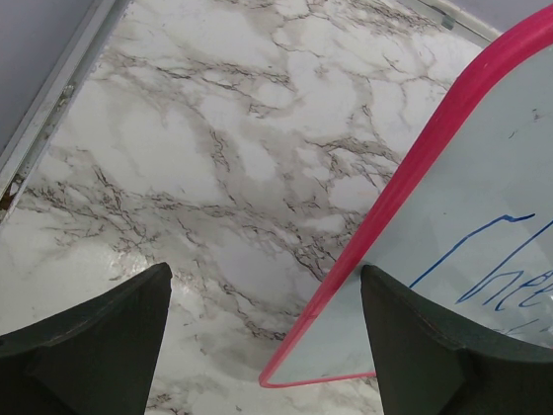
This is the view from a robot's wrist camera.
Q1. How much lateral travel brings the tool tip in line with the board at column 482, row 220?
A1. Right 7.6 cm.

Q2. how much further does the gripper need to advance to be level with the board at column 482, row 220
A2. 0.6 cm.

